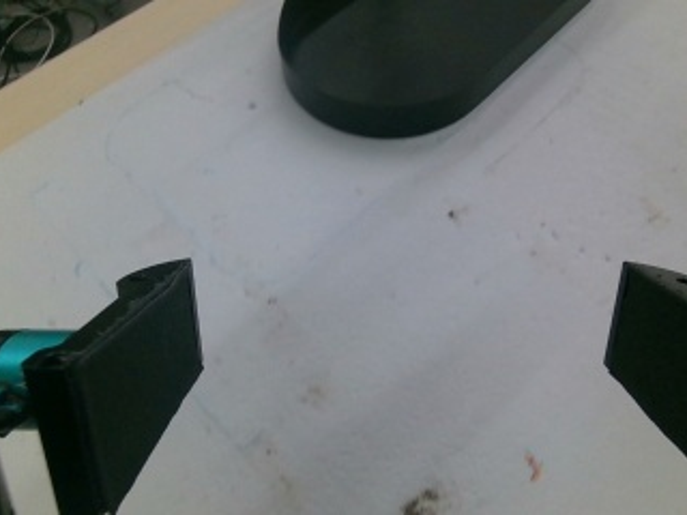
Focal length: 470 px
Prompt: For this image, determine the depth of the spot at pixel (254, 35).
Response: It's 13.7 inches away.

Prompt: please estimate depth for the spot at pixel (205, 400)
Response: That's 8.9 inches.

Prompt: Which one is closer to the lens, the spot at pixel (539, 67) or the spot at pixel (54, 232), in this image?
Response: The nearer one is the spot at pixel (54, 232).

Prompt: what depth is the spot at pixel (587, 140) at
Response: About 11.4 inches from the camera.

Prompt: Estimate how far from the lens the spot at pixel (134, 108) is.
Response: Estimated at 12.5 inches.

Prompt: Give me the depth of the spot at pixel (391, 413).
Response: Approximately 8.7 inches.

